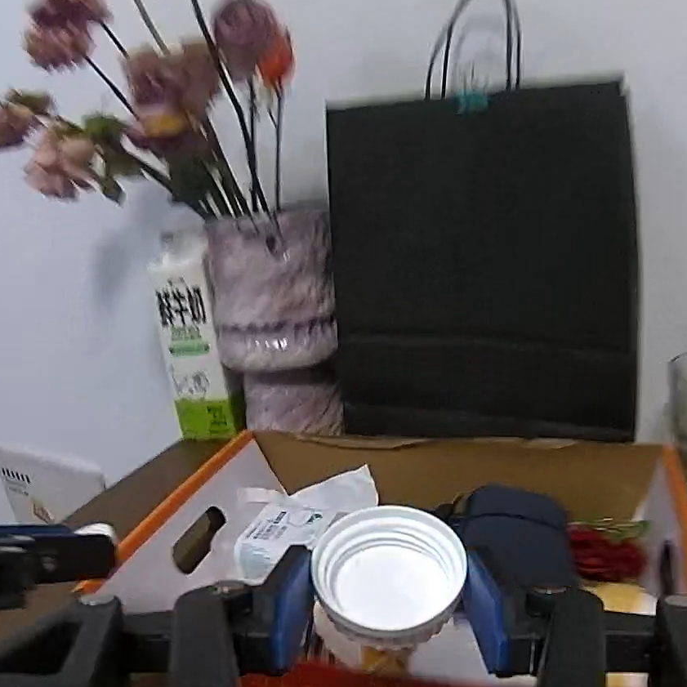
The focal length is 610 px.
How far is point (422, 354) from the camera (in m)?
0.497
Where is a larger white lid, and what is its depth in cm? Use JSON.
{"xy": [389, 571], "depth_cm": 12.9}
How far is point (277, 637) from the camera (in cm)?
9.3
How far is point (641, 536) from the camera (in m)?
0.371
